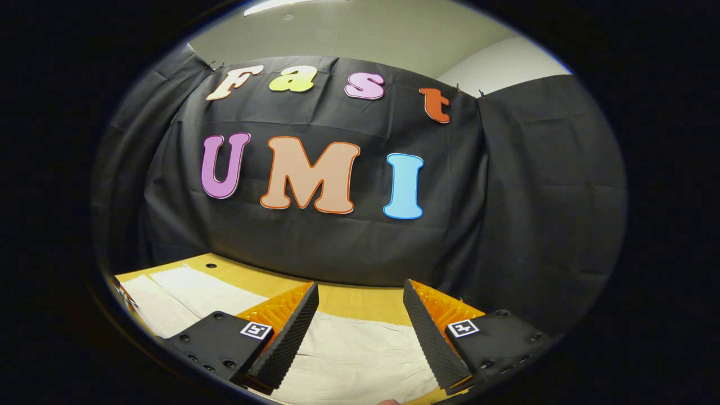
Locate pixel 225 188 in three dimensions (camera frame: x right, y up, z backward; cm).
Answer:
(-55.3, 8.7, -58.2)

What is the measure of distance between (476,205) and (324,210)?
0.707 metres

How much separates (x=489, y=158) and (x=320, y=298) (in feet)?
3.654

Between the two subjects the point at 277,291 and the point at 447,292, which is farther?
the point at 447,292

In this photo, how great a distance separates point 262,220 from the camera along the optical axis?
2.058 ft

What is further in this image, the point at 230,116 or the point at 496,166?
the point at 496,166

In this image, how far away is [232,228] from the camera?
621mm

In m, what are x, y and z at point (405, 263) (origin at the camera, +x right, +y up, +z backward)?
(0.185, -0.264, -0.691)

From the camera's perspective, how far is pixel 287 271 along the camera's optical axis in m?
0.664

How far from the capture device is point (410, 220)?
2.245ft

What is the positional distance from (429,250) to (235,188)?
2.790 ft

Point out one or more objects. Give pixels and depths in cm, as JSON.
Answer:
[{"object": "table", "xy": [349, 295], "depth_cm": 60.4}]

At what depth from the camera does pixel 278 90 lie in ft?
1.908

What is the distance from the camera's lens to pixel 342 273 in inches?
26.64

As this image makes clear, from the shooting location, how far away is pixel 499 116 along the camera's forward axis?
0.688 m

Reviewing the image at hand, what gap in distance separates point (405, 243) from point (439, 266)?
24.3 cm

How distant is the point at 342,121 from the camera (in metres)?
0.622
